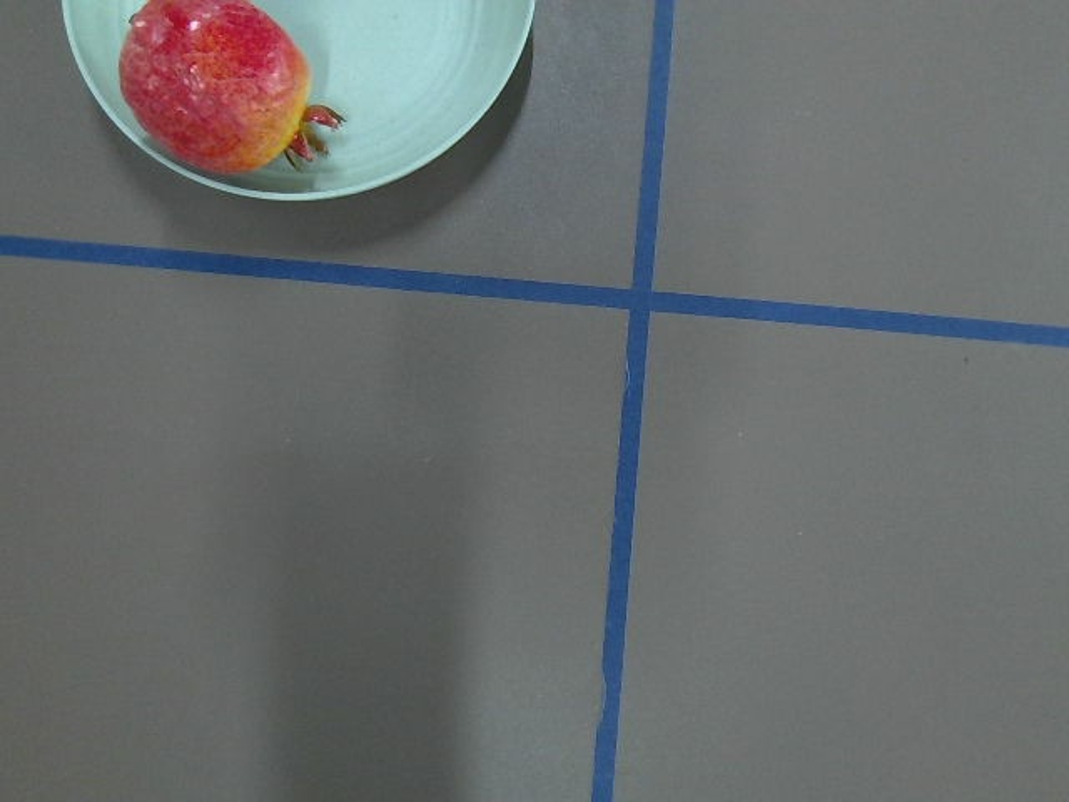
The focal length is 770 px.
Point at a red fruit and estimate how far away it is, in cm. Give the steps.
Location: (212, 76)
Edge pixels: (121, 86), (309, 86)
Span in the image = 309 - 121 = 188 px
Actual span: about 7.6 cm
Distance = focal length * actual span / span in the image = 770 * 7.6 / 188 = 31.1 cm
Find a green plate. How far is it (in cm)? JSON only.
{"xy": [413, 71], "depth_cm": 38.7}
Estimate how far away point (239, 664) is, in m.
0.376
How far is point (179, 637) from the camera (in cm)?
37.6
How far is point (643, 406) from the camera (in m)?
0.386
